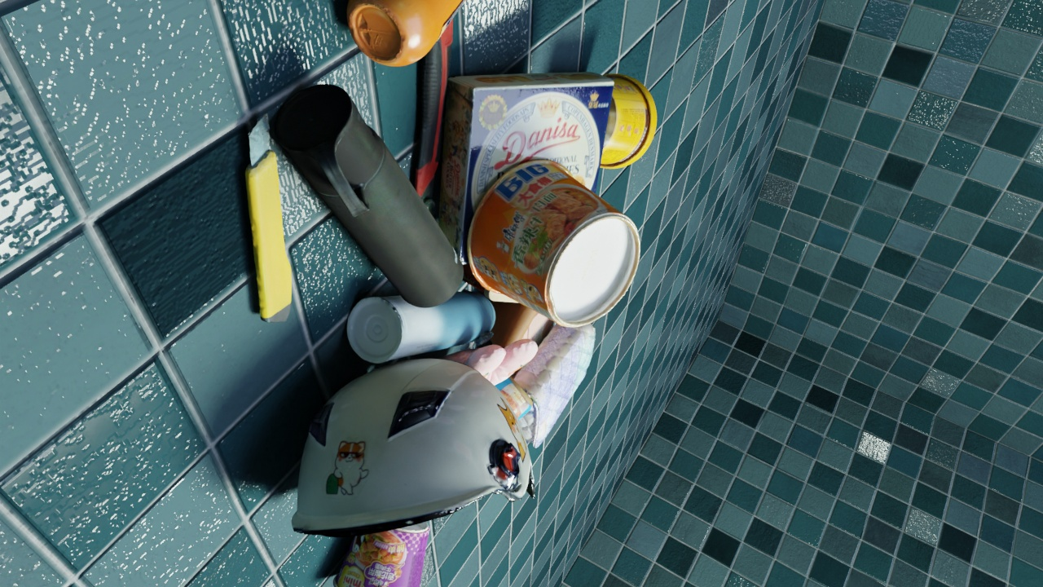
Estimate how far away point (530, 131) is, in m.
0.750
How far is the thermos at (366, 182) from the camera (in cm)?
61.5
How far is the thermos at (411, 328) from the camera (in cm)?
80.4
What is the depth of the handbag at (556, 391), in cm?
115.7
